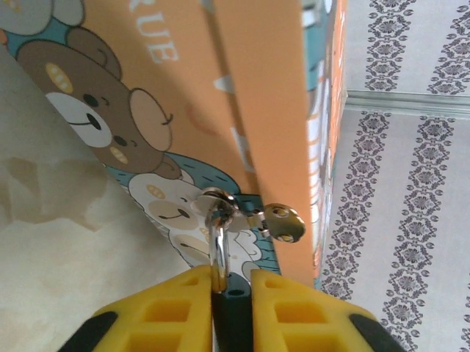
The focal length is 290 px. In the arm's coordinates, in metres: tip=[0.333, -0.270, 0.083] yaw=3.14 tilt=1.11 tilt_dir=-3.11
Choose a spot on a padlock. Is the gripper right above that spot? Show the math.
Padlock: pixel (230, 295)
Where the gripper would land: (88, 229)
Gap right in the image ≈ -0.014 m, after correcting for the viewing angle (in raw pixels, the point is right of the landing spot)
Gap up in the image ≈ 0.011 m, after correcting for the viewing angle (in raw pixels, the point is below the landing spot)
Image right, in the arm's axes = (cos(yaw), sin(yaw)) = (cos(3.14), sin(3.14)) = (-1.000, 0.002)
Image up, in the arm's axes = (-sin(yaw), cos(yaw)) = (-0.002, -1.000)
Move = gap right × image right + gap up × image up = -0.014 × (-1.000, 0.002) + 0.011 × (-0.002, -1.000) = (0.014, -0.011) m
Target = tip + move = (0.333, -0.270) + (0.014, -0.011) = (0.347, -0.281) m
Distance to move = √(0.014² + (-0.011)²) = 0.018 m
Lined up (within 0.02 m)? 0.018 < 0.02, so yes
